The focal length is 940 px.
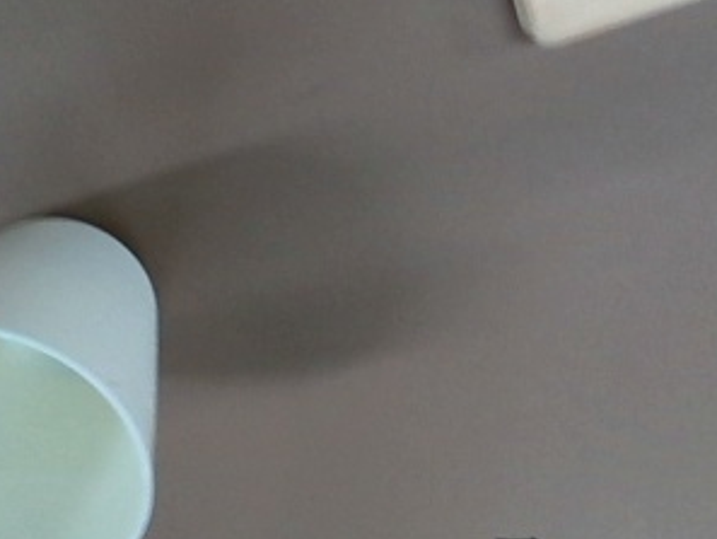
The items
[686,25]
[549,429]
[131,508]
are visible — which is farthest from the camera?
[549,429]

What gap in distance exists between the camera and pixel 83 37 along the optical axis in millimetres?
238

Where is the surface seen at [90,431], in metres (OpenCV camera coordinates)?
(-0.072, 0.043, 0.248)

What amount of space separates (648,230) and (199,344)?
0.135 m

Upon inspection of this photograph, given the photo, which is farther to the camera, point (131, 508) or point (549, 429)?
point (549, 429)

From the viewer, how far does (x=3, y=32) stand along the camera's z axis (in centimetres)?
23.6

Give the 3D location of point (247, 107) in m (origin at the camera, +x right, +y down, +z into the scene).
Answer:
(-0.030, -0.044, 0.249)

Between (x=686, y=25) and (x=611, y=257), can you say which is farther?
(x=611, y=257)

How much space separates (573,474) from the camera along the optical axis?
0.310m

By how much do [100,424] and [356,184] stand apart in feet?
0.312

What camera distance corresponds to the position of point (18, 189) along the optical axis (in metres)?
0.255

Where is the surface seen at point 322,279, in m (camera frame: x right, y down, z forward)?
(-0.011, 0.003, 0.273)

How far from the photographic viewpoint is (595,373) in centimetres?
29.3

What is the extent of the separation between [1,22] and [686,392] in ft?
0.749

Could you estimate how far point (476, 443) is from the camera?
30.2 cm

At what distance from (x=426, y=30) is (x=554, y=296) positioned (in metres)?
0.089

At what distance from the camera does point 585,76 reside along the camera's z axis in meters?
0.252

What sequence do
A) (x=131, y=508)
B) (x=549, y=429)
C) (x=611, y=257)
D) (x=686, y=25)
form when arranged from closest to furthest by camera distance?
1. (x=131, y=508)
2. (x=686, y=25)
3. (x=611, y=257)
4. (x=549, y=429)

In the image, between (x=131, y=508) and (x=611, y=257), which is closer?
(x=131, y=508)

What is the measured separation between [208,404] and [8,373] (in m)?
0.062

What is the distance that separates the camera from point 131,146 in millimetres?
252

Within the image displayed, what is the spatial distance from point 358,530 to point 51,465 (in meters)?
0.111

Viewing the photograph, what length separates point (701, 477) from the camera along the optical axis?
31.3cm
